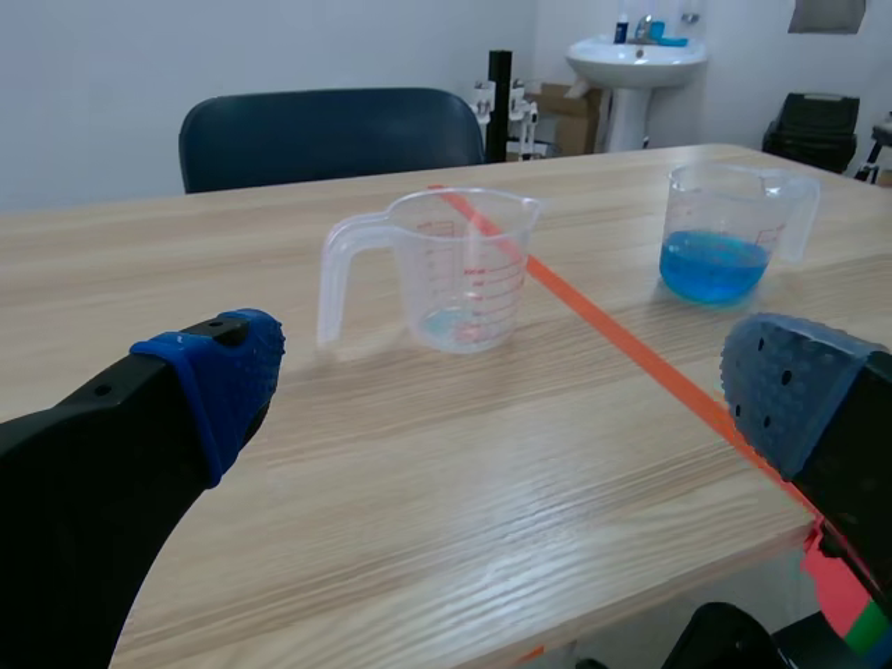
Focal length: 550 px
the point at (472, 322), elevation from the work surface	0.025m
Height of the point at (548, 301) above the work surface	0.000m
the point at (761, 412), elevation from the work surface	0.134m
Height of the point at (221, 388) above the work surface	0.139m
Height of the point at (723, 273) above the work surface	0.030m
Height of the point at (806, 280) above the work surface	0.000m
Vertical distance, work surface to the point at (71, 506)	0.144m
